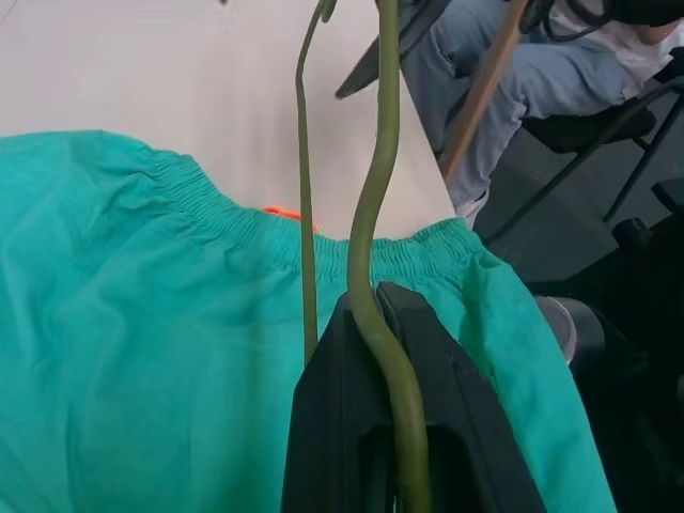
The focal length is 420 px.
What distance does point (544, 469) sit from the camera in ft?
0.618

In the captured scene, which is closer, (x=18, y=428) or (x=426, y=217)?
(x=18, y=428)

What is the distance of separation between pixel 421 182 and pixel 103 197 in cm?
21.7

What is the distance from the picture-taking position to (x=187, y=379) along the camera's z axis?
20.5 centimetres

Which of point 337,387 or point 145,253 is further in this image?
point 145,253

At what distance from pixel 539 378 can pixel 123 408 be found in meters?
0.199

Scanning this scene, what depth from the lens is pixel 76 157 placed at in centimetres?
23.2

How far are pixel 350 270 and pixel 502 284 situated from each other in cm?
17.4

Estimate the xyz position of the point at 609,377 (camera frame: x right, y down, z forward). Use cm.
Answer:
(23.4, 10.4, 36.4)

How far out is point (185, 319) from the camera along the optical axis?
222mm

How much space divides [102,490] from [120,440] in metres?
0.019

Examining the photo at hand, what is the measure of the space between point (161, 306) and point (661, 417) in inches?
14.46

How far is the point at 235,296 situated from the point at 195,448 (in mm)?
79

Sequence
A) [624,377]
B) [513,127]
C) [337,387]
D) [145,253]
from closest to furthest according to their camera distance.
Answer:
1. [337,387]
2. [145,253]
3. [624,377]
4. [513,127]

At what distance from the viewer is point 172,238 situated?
0.245 m

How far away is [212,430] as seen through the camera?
19.6cm

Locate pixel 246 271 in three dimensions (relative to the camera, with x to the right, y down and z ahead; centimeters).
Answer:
(-5.4, 0.8, 24.1)

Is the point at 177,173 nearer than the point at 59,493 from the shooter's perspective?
No

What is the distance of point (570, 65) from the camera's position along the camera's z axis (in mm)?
897

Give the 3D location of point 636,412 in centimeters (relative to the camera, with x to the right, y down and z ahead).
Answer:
(23.8, 12.4, 33.6)

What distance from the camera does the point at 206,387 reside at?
205mm

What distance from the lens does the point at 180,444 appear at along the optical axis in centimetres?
19.0

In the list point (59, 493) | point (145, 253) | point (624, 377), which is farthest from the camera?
point (624, 377)
